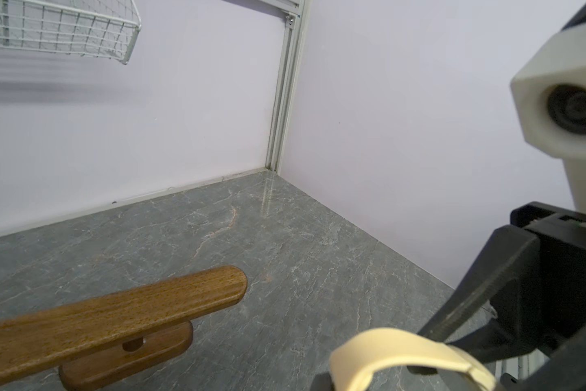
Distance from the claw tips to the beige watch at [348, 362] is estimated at 2.0 centimeters.
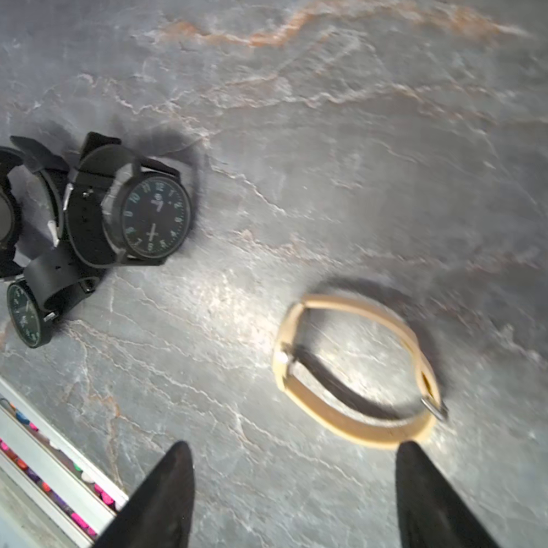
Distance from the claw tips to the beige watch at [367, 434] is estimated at 8.6 centimeters.
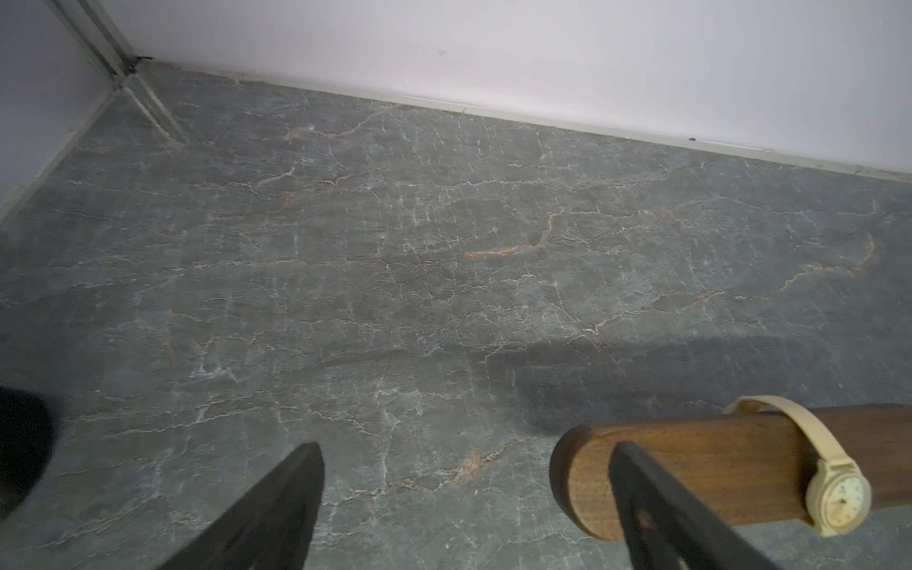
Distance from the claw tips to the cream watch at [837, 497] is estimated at 21.4 centimeters.
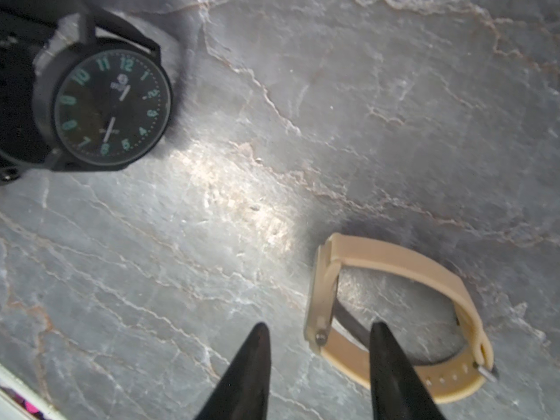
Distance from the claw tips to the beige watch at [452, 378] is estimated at 6.8 centimeters.
